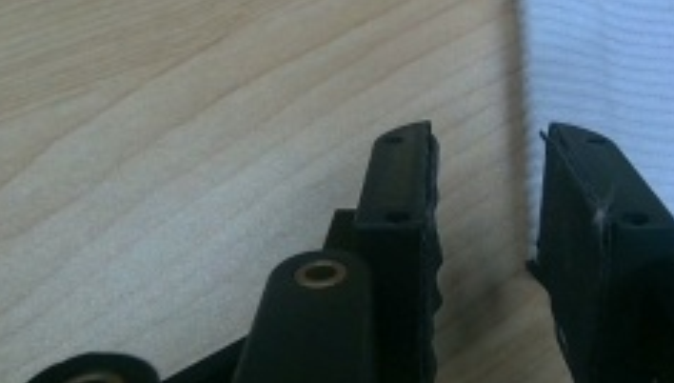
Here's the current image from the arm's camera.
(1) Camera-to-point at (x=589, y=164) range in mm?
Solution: 83
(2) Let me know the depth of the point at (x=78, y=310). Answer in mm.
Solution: 126
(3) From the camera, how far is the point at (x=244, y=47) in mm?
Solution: 144
